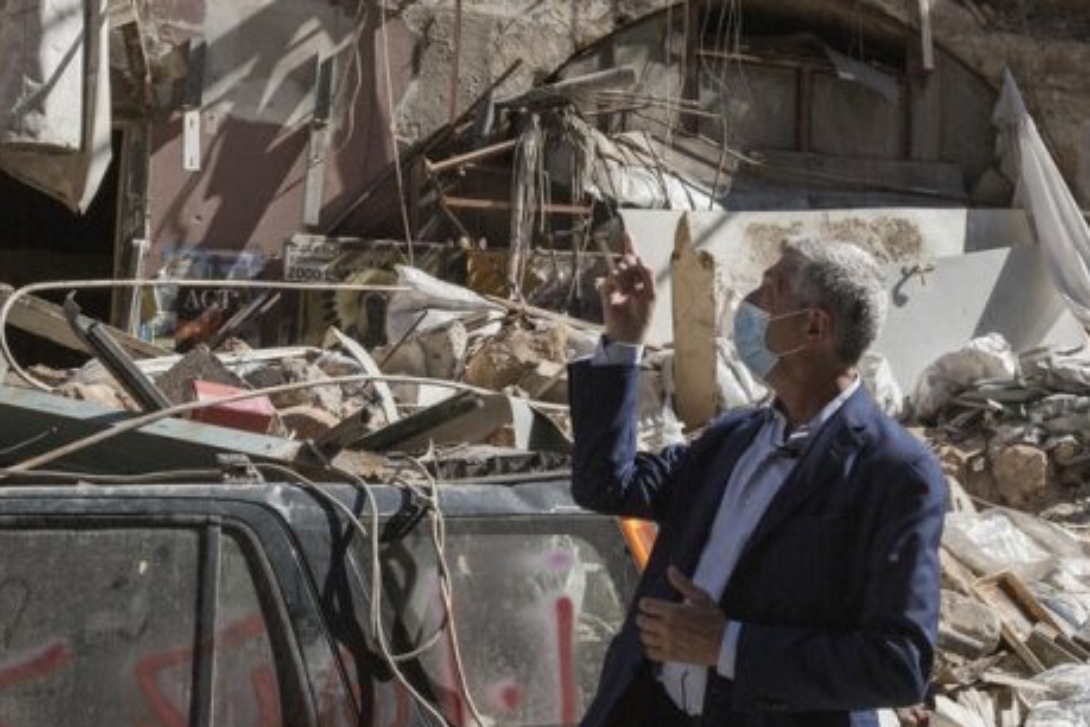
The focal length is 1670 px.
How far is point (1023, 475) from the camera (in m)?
7.816
